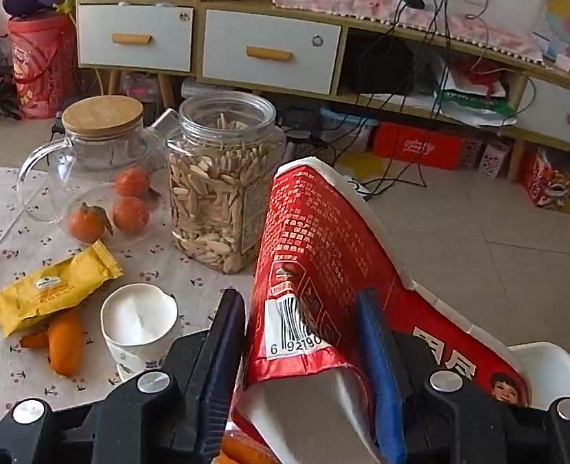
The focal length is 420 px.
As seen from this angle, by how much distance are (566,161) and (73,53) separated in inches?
66.03

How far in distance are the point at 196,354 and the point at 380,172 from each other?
1.165 m

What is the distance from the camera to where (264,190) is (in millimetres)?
381

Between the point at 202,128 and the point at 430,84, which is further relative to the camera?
the point at 430,84

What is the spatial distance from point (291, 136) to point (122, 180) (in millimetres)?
780

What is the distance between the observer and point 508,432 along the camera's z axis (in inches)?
2.62

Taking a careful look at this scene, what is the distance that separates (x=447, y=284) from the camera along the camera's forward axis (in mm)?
882

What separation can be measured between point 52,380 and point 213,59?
987 millimetres

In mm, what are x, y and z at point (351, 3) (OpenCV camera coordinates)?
(176, -610, 1011)

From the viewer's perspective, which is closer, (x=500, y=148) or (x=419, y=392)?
(x=419, y=392)

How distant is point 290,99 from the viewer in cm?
119.5

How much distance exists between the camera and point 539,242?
1.035 metres

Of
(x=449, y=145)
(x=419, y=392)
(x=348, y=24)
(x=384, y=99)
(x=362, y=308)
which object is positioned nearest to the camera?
(x=419, y=392)

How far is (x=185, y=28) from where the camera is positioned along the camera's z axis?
102.4 centimetres

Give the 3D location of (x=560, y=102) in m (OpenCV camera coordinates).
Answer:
(0.828, -0.374, 1.032)

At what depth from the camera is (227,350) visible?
0.310 ft

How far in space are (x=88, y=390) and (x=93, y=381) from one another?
0.033 ft

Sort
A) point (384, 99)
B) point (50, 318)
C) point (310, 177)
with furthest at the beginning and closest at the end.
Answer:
point (384, 99)
point (50, 318)
point (310, 177)

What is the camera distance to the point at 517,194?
121.6 cm

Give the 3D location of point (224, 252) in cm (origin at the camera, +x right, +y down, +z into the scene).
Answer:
(-5.6, 1.9, 39.3)

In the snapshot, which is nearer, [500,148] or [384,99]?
[384,99]

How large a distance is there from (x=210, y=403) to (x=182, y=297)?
0.311m

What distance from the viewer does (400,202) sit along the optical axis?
1099 millimetres
